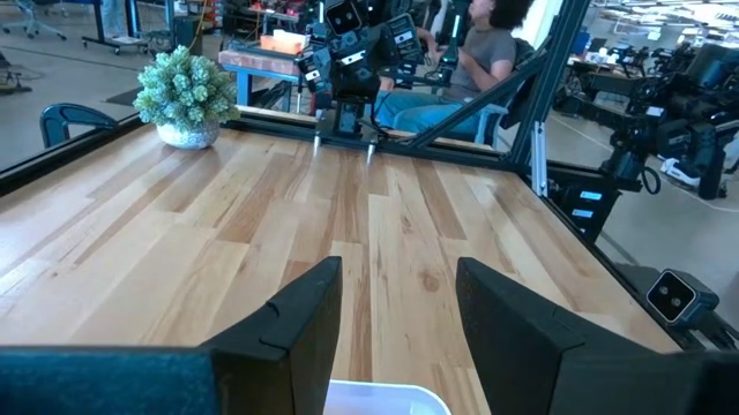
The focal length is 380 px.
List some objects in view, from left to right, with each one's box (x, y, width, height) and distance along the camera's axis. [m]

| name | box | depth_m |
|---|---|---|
| potted green plant | [134, 46, 105, 104] | 0.536 |
| orange box | [260, 35, 43, 19] | 1.909 |

